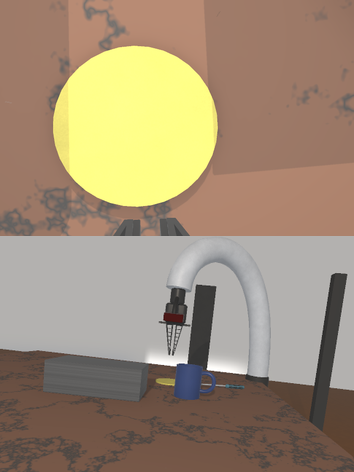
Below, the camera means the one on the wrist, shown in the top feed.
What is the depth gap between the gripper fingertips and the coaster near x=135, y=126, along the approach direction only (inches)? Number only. 3.1
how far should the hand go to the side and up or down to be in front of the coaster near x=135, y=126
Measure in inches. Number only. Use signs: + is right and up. (-0.2, 0.6)
